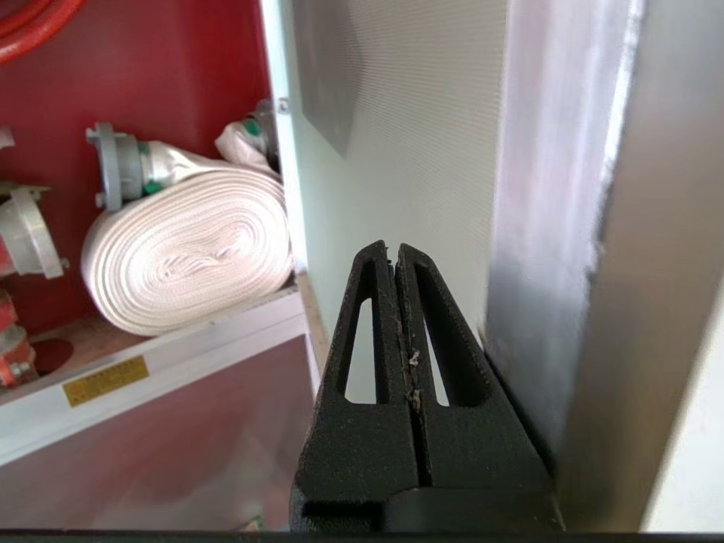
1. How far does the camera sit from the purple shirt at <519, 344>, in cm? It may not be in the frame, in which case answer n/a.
n/a
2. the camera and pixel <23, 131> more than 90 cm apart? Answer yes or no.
no
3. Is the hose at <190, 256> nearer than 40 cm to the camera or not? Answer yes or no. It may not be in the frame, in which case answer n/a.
no
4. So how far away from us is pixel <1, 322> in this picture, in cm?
~55.3 cm
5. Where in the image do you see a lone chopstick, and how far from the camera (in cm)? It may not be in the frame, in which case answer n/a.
n/a
